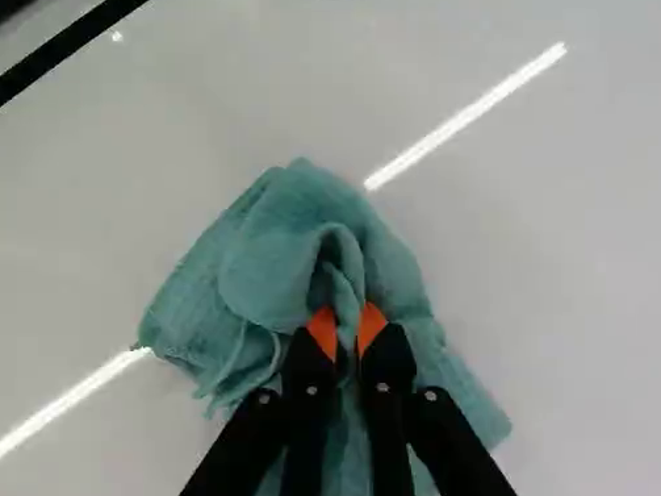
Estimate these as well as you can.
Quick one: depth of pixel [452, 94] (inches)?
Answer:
9.5 inches
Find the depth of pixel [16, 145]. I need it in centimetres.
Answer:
28.9 centimetres
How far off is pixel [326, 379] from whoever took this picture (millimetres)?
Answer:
125 millimetres
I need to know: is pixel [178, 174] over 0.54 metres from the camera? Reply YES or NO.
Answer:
NO
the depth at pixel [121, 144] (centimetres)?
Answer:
27.2 centimetres
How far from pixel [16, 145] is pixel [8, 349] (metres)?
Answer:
0.179 metres
